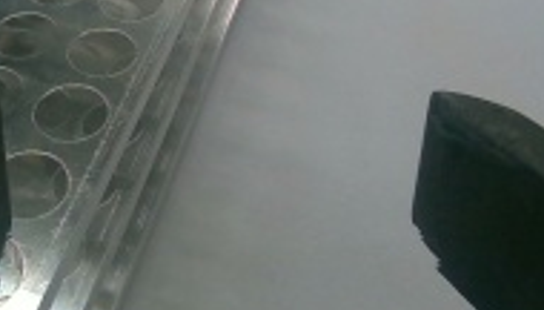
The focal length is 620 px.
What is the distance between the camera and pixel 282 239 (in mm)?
222

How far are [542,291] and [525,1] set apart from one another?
10.47 inches

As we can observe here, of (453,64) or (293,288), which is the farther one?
(453,64)

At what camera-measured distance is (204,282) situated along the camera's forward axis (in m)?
0.207

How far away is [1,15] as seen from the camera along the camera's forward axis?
17.0cm

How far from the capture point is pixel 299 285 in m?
0.212

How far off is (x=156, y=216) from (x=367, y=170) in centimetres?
8.3

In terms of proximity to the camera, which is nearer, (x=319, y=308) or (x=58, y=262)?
(x=58, y=262)

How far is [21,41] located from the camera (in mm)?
165

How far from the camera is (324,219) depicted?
0.751ft

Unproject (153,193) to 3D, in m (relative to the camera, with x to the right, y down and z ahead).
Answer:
(-0.041, 0.013, 0.210)

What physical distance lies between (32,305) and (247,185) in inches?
4.78

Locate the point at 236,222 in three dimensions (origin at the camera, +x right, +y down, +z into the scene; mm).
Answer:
(-14, 24, 223)

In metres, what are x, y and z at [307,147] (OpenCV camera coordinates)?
(0.013, -0.003, 0.248)

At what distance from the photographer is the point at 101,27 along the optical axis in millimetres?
172

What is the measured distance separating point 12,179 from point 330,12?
198mm

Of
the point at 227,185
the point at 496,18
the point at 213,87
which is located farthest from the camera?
the point at 496,18

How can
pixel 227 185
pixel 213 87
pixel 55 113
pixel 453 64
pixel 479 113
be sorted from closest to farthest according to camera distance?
1. pixel 479 113
2. pixel 55 113
3. pixel 227 185
4. pixel 213 87
5. pixel 453 64

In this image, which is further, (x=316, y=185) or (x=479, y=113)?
(x=316, y=185)

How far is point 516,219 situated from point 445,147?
0.016 metres

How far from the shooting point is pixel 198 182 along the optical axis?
23.2cm

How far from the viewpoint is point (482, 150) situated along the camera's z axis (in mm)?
91

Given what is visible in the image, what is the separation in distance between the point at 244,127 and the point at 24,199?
12.6 cm
